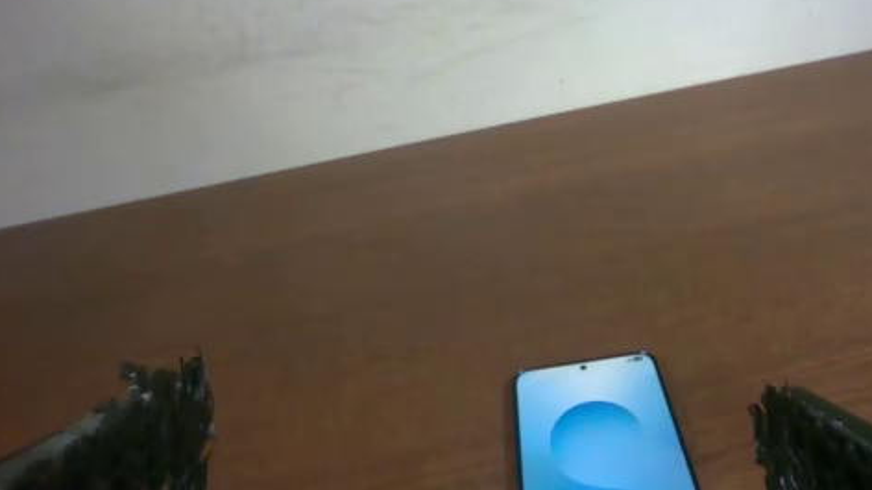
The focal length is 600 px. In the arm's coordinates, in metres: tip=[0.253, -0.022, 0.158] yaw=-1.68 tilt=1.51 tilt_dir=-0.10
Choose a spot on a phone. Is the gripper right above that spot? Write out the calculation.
Phone: at (608, 477)
Going straight down, the gripper lands: below the picture
Offset right in the picture ≈ 0.021 m
Offset up in the picture ≈ 0.105 m
Picture right, in the arm's axes = (cos(yaw), sin(yaw)) = (cos(-1.68), sin(-1.68)) = (-0.109, -0.994)
Picture up, in the arm's axes = (-sin(yaw), cos(yaw)) = (0.994, -0.109)
Move = offset right × picture right + offset up × picture up = 0.021 × (-0.109, -0.994) + 0.105 × (0.994, -0.109) = (0.102, -0.032) m
Goal = tip + move = (0.253, -0.022) + (0.102, -0.032) = (0.355, -0.054) m
Distance to move = √(0.102² + (-0.032)²) = 0.107 m
Lined up (within 0.02 m)? 0.107 ≥ 0.02, so no
